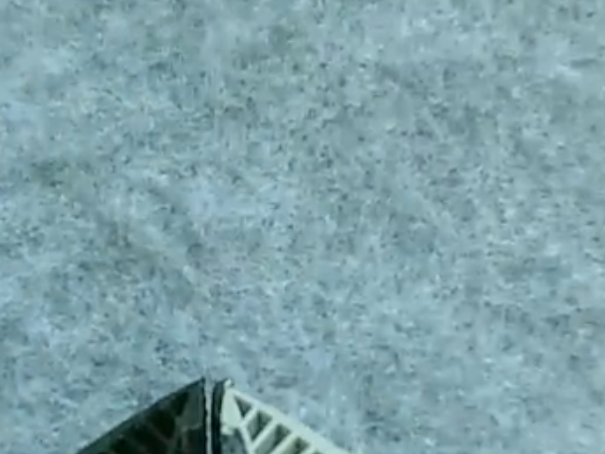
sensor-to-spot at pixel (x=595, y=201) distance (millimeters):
137
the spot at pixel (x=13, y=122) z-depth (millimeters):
133
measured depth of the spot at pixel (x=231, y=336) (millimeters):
131
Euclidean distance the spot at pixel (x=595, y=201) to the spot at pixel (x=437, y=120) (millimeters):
30
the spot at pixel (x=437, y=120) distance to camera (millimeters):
137
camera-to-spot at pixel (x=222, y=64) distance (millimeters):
136
